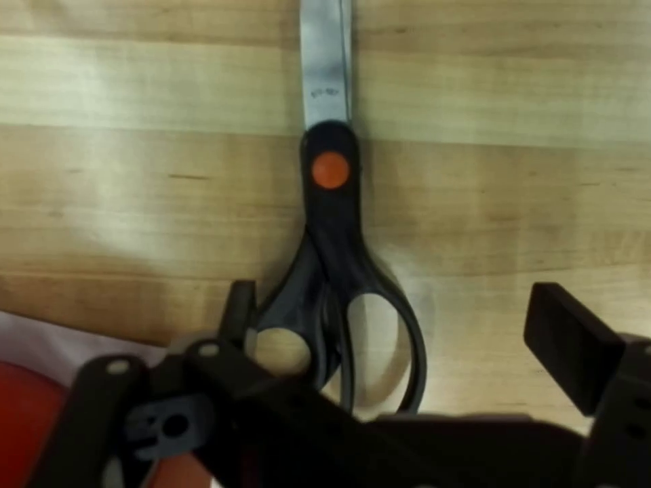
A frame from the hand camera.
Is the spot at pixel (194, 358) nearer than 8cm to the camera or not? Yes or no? No
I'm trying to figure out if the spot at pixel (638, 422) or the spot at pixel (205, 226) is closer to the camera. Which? spot at pixel (638, 422)
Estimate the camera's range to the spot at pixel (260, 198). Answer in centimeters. 16.8
